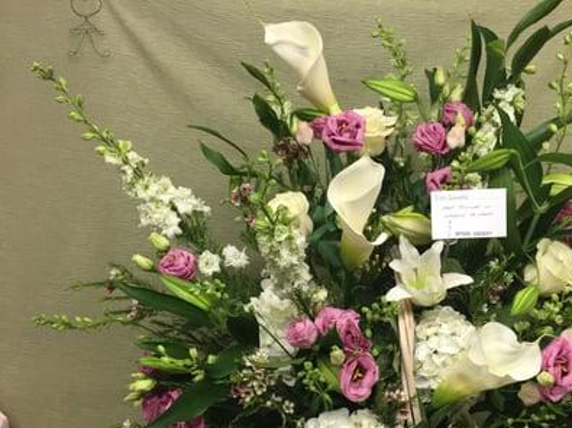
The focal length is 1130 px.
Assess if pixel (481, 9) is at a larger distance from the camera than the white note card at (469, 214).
Yes

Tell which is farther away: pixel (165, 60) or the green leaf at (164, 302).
Pixel (165, 60)

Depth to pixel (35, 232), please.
1.83 m

